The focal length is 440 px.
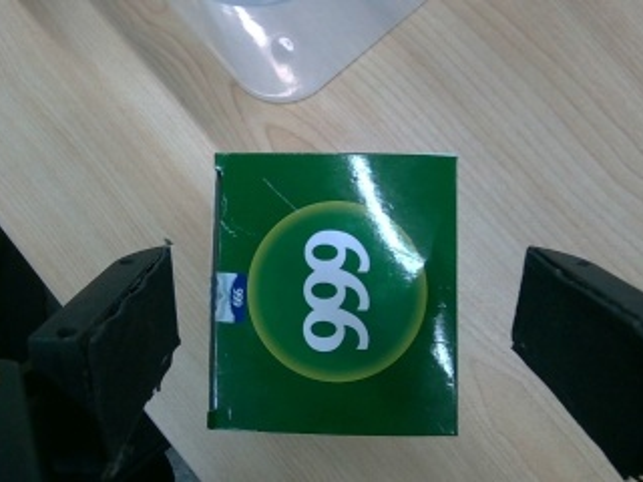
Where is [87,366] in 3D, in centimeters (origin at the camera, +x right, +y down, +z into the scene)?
(-3.4, 1.8, 6.2)

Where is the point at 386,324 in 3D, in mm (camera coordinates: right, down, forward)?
(19, 25, 129)

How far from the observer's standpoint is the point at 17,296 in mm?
288

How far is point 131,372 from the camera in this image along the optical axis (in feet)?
0.249

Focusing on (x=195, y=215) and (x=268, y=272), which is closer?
(x=268, y=272)

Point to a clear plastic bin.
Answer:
[304,45]

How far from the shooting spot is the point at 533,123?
0.213m

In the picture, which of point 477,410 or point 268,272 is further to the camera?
point 477,410

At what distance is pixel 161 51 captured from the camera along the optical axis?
0.706 feet

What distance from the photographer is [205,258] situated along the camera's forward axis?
208 millimetres

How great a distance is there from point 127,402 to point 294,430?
6.4cm

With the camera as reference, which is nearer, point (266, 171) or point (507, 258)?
point (266, 171)

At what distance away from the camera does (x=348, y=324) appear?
0.424ft

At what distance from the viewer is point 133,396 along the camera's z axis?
0.251ft

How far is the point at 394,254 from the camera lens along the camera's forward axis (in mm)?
131

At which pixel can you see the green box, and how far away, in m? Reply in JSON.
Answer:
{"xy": [338, 296], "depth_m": 0.130}

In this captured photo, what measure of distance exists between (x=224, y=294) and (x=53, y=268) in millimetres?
127

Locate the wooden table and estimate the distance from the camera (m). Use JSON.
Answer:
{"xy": [587, 131], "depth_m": 0.212}

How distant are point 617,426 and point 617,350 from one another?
13mm

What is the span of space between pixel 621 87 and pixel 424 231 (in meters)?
0.157
